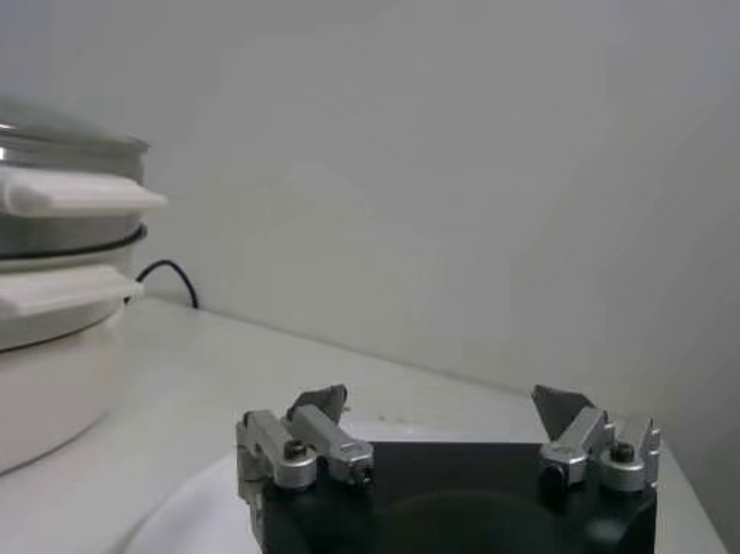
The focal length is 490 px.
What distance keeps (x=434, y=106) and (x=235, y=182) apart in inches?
10.94

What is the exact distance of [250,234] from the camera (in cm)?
66.9

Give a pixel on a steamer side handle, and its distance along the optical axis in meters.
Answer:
[68, 191], 0.284 meters

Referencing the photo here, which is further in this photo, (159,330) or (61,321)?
(159,330)

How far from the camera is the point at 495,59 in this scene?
533mm

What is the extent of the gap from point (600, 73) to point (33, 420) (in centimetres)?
58.0

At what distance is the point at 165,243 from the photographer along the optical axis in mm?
715

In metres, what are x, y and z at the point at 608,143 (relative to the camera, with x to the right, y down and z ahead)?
(0.257, -0.144, 0.509)

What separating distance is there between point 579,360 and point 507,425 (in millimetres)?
125

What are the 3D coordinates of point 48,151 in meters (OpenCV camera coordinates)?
(-0.183, -0.072, 0.302)

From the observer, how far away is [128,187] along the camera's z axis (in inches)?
12.99

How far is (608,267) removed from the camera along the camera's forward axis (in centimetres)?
53.1

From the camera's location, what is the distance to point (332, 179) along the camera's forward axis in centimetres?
62.2

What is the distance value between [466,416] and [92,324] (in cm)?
35.6

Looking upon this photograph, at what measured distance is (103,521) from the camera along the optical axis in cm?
32.2

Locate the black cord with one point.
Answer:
(189,283)

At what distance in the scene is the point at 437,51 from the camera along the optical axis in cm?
55.4

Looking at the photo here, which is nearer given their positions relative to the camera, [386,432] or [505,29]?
[386,432]

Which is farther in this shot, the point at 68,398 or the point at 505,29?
the point at 505,29
